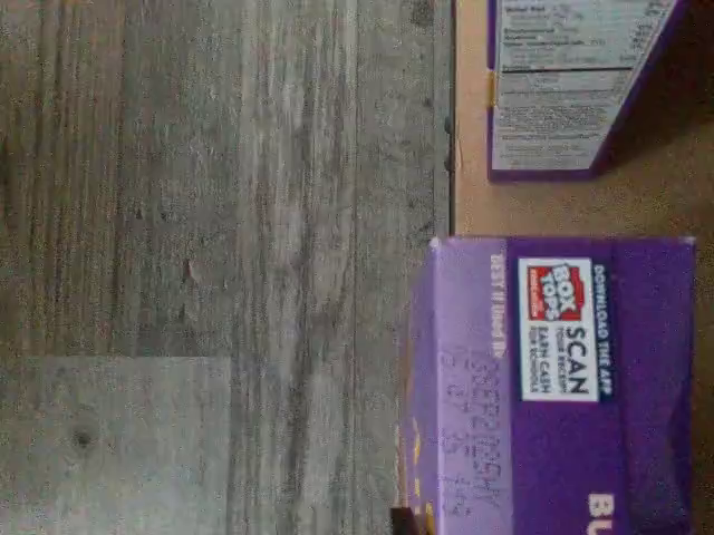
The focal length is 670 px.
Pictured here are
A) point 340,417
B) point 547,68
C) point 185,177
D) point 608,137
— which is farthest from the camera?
point 185,177

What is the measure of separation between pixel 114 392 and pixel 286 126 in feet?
0.646

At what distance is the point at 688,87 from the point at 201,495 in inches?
13.43

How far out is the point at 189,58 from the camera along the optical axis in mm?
437

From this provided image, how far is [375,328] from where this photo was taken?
15.66 inches

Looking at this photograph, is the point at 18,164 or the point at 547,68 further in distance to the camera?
the point at 18,164

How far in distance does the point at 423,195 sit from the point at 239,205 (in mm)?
115

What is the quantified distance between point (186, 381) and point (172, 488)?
6.4 centimetres

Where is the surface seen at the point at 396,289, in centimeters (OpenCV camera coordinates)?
(1.8, 0.6, 39.8)

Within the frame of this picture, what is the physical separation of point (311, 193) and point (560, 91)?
0.222m

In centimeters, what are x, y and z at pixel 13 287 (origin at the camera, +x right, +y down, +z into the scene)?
(-22.9, 0.5, 43.9)

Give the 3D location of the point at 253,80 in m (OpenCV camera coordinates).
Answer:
(-0.072, -0.126, 0.428)

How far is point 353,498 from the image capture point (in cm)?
38.8

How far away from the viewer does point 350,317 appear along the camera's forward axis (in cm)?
40.1

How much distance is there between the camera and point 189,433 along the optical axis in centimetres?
40.8

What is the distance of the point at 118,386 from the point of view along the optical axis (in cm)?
41.9

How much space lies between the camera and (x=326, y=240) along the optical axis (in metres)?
0.409

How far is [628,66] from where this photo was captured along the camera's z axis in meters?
0.192

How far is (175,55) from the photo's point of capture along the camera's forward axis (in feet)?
1.441

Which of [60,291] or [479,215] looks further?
[60,291]

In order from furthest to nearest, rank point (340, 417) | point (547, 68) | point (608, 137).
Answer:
point (340, 417) > point (608, 137) > point (547, 68)

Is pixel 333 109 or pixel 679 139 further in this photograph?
pixel 333 109

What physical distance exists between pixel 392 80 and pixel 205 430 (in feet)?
0.791
